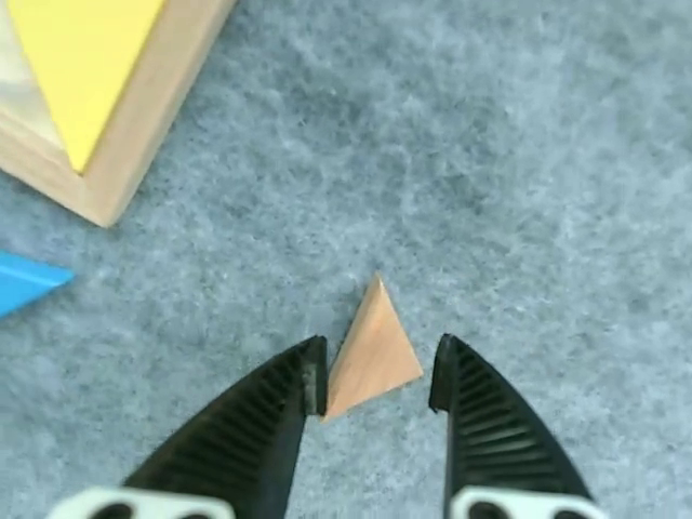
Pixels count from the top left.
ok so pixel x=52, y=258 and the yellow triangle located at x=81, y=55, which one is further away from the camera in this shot pixel x=52, y=258
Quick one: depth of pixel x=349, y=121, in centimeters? 12.0cm
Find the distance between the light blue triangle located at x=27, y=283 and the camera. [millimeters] 132mm
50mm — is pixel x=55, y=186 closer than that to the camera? no
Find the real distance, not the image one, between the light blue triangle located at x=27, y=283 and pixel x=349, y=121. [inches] 3.8in
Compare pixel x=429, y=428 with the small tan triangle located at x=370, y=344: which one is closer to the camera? the small tan triangle located at x=370, y=344
